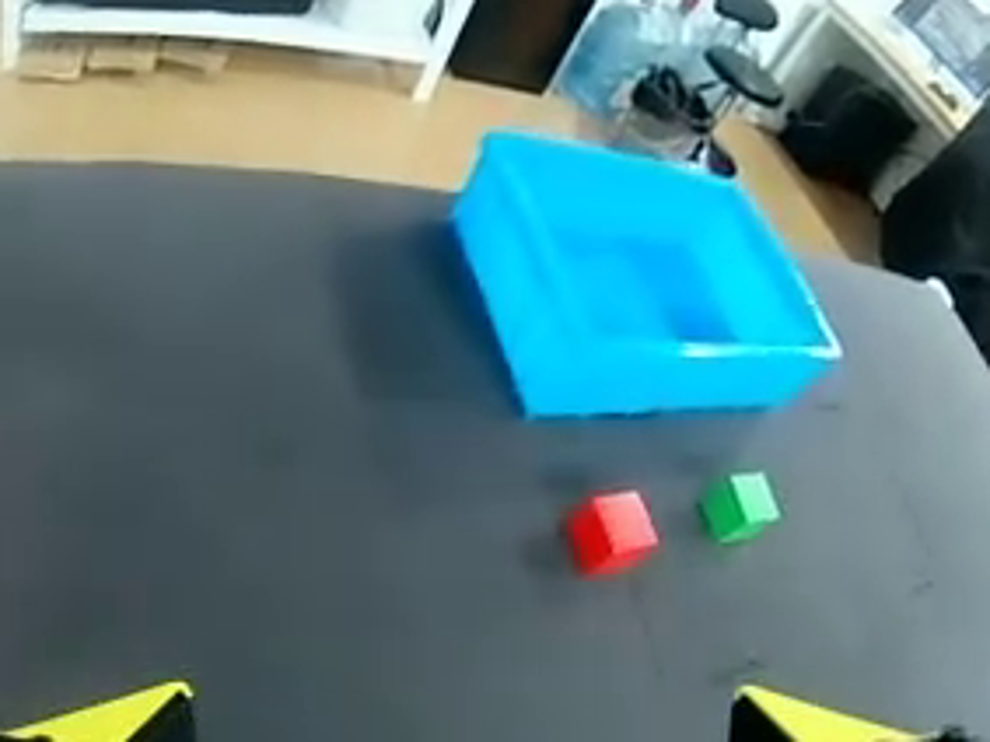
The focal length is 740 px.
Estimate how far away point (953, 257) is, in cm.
163.6
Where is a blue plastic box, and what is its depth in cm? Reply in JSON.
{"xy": [641, 288], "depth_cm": 50.3}
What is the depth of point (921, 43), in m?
2.201
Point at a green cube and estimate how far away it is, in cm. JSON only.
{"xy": [743, 502], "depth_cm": 39.2}
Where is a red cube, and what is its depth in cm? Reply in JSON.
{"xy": [610, 533], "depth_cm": 34.3}
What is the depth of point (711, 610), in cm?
37.7
